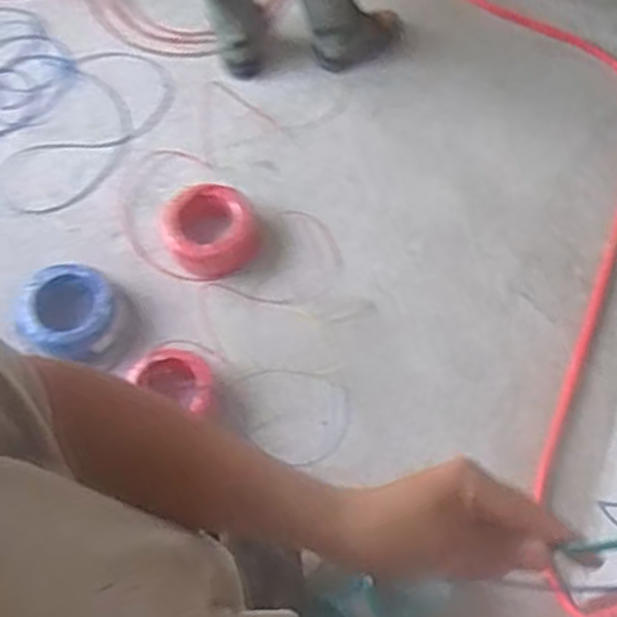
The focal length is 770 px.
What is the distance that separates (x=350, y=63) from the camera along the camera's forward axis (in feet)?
6.92

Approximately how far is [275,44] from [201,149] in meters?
0.36

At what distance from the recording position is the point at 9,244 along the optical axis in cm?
195.6

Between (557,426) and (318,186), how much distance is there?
81.9 cm

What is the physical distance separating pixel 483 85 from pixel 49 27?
1.19m

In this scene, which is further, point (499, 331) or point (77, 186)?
point (77, 186)

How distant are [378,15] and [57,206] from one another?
956 millimetres

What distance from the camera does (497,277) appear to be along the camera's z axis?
1.79 m

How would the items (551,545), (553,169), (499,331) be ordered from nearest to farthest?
(551,545) < (499,331) < (553,169)

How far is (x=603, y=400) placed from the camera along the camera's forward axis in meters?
1.63

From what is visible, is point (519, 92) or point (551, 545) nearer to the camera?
point (551, 545)

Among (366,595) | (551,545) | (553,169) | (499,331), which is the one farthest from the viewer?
(553,169)

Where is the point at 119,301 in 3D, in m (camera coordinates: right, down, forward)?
(-0.417, -0.009, 1.818)

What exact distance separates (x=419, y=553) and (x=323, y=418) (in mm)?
1281

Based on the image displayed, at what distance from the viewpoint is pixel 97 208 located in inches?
78.53

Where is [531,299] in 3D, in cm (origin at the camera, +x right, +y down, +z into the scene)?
(51.7, -1.9, 174.8)

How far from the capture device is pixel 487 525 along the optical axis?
1.400 ft

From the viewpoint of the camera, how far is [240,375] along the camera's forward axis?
1.76 m

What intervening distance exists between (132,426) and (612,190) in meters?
1.65

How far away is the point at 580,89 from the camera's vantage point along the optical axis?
2014 mm

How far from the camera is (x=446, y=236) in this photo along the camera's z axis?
185.6 cm

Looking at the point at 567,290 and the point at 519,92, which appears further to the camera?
the point at 519,92

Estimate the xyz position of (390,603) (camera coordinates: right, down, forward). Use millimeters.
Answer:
(161, 579, 1462)
